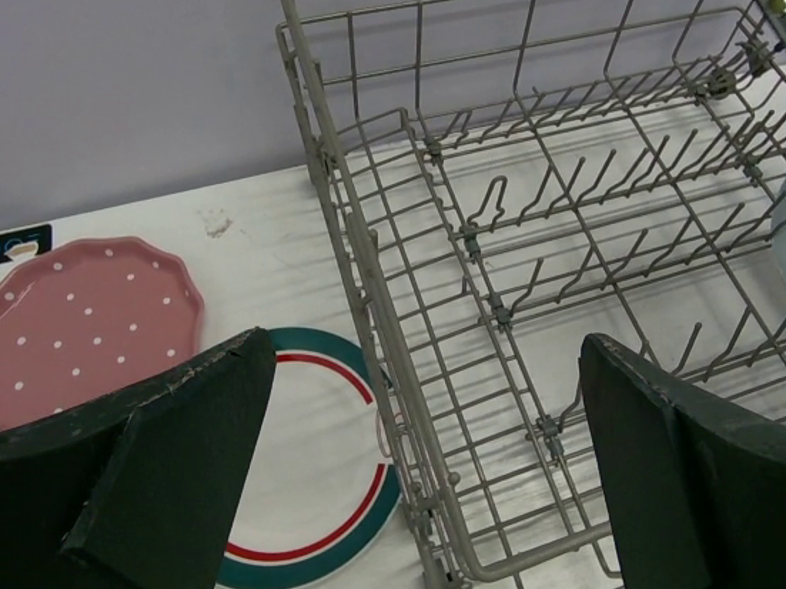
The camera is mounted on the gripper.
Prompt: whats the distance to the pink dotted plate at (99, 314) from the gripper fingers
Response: ~44.7 cm

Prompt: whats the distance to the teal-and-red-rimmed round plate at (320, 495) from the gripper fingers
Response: ~32.6 cm

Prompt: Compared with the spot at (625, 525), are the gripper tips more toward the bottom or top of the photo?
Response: top

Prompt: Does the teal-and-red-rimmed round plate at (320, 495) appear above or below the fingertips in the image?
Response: below

